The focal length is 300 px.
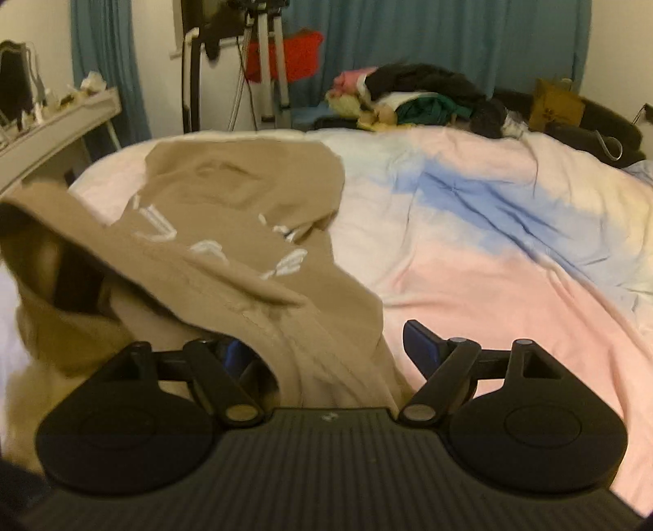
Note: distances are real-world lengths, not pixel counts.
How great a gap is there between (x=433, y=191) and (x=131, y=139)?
1817mm

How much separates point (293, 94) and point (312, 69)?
32.1cm

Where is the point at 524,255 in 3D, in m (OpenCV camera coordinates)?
(0.225, 0.001, 0.304)

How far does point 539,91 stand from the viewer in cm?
116.4

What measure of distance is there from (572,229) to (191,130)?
1.211m

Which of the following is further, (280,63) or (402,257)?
(280,63)

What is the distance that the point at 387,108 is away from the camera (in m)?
1.048

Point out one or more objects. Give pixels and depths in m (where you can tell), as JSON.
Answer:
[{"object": "white shelf", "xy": [61, 123]}, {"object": "tan sweatshirt", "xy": [245, 196], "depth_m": 0.358}, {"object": "bed", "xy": [490, 262], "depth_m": 0.297}]

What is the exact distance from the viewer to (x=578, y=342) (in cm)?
20.6

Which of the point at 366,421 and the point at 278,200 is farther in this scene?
the point at 278,200

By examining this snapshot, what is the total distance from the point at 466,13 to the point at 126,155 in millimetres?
1569

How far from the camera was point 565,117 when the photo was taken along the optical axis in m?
1.092

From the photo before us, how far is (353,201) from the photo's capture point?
37.7 cm

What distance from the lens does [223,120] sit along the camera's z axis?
59.65 inches

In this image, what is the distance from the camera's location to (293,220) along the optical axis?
32.7 centimetres

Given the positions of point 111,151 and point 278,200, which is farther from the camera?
point 111,151

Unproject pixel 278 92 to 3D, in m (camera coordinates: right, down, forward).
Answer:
(-0.217, -0.664, 1.110)

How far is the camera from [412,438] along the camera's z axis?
0.164 ft
